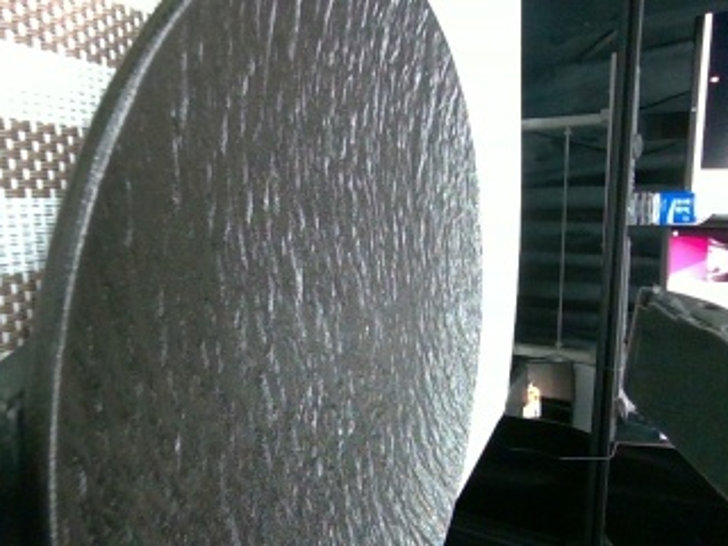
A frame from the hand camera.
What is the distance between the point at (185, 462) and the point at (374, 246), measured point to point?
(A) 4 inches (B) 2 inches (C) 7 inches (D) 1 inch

(A) 4 inches

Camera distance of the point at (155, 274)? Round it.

3 inches

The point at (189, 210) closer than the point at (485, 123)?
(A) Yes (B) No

(A) Yes

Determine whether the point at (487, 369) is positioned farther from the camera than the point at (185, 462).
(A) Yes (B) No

(A) Yes

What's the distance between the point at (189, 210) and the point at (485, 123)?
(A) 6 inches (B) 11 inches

(B) 11 inches

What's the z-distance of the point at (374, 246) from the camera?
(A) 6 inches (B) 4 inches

(A) 6 inches

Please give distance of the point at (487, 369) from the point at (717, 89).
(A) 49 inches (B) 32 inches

(A) 49 inches

